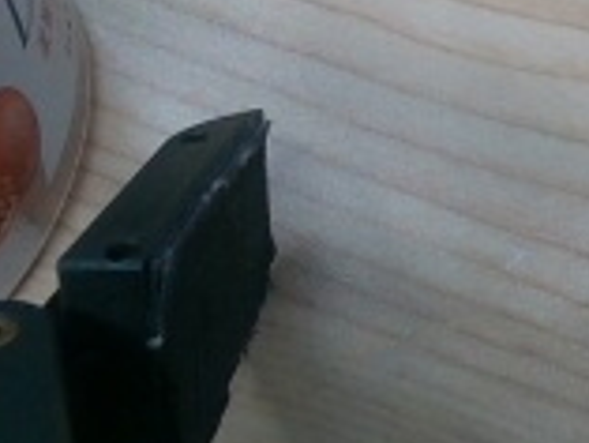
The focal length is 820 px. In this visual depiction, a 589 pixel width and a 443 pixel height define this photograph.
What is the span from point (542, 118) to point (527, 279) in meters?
0.025

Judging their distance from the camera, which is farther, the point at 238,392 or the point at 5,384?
the point at 238,392

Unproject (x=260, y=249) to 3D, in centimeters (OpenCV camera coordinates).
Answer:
(-0.4, 0.3, 10.0)

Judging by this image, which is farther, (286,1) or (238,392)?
(286,1)

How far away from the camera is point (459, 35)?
0.123 meters

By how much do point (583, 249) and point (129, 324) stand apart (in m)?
0.064

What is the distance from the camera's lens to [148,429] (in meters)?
0.072

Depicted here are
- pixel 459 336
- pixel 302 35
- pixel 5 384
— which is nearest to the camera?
pixel 5 384

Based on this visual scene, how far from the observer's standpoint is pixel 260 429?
4.11 inches

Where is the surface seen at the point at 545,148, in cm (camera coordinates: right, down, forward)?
(3.6, -1.0, 11.3)

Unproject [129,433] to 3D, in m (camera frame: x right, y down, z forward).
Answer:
(-0.013, 0.017, 0.073)

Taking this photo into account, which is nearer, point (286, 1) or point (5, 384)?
point (5, 384)

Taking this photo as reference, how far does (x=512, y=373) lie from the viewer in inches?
4.00

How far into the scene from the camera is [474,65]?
12.1 cm

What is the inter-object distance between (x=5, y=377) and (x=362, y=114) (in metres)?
0.069

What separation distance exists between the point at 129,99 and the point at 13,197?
0.078 feet

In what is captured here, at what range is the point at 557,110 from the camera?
0.378 ft

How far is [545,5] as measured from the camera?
0.403ft

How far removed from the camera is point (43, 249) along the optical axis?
0.344 ft

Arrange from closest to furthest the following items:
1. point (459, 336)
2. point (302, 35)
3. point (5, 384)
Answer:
point (5, 384) → point (459, 336) → point (302, 35)

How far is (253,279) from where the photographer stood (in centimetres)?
9.4

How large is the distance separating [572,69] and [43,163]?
7.7 cm
